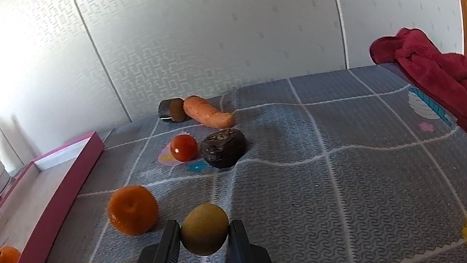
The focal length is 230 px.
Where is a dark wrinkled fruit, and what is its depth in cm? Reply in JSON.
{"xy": [222, 148], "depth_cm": 20.5}
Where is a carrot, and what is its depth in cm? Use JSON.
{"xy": [199, 108], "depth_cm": 28.5}
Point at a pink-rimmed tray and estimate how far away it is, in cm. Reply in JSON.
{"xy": [28, 217], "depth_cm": 26.5}
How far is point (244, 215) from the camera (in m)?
0.155
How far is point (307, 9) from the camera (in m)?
0.265
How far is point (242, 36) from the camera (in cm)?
30.6
